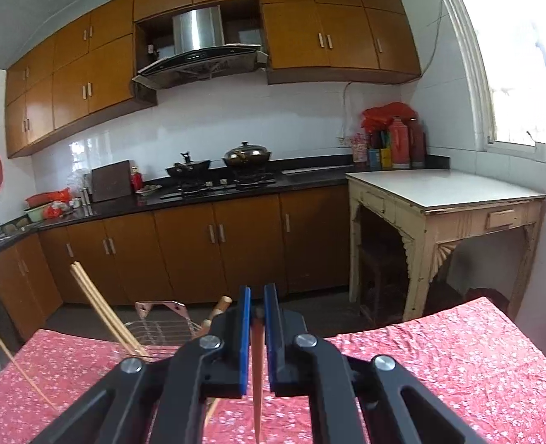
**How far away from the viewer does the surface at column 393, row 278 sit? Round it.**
1.1 m

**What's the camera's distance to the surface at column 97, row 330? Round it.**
1.3 m

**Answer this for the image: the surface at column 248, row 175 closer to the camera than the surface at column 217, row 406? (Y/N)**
N

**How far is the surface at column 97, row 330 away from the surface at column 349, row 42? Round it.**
2.5 m

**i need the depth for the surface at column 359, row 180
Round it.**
1.2 m

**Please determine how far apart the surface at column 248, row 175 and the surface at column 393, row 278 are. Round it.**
1.0 m

